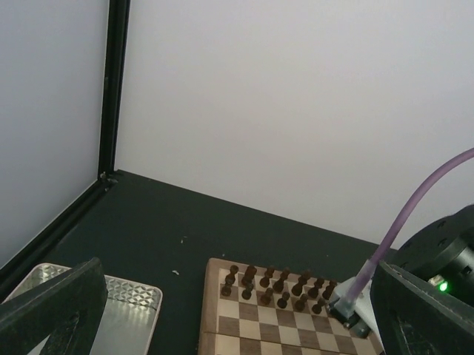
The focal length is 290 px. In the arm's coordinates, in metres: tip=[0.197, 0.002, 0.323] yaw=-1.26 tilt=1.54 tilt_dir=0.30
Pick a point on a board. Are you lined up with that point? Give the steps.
Board: at (239, 325)
Where the gripper would land if lowered vertically: below the picture
Error right in the picture ≈ 0.087 m
Error up in the picture ≈ 0.201 m
Picture right, in the arm's axes = (cos(yaw), sin(yaw)) = (cos(-1.26), sin(-1.26)) = (0.306, -0.952)
Picture up, in the arm's axes = (-sin(yaw), cos(yaw)) = (0.952, 0.306)
Move = error right × picture right + error up × picture up = 0.087 × (0.306, -0.952) + 0.201 × (0.952, 0.306) = (0.218, -0.021) m
New position = tip + move = (0.197, 0.002) + (0.218, -0.021) = (0.415, -0.019) m
Length of the move = √(0.218² + (-0.021)²) = 0.219 m
Lined up (within 0.02 m)? 0.219 ≥ 0.02, so no
